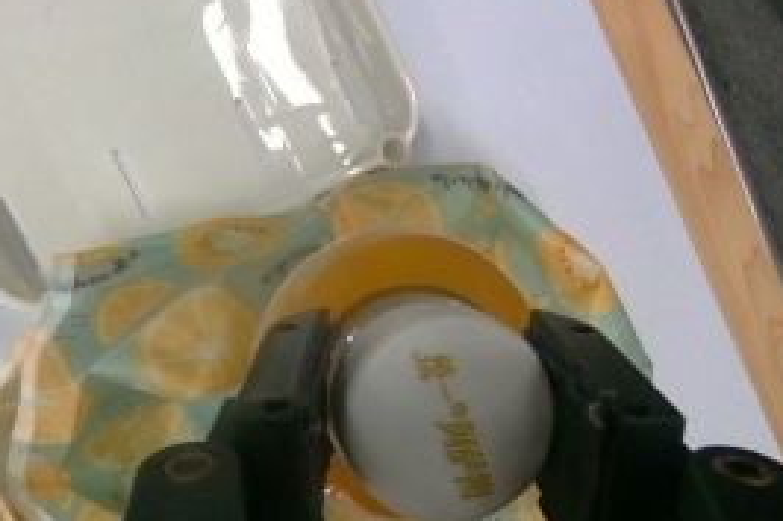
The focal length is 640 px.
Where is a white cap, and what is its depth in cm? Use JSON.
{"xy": [440, 390], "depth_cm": 8.9}
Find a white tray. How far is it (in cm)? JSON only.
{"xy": [116, 110], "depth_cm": 29.7}
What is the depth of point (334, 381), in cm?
9.2
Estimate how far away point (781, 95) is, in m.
1.184
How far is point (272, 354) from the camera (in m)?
0.093
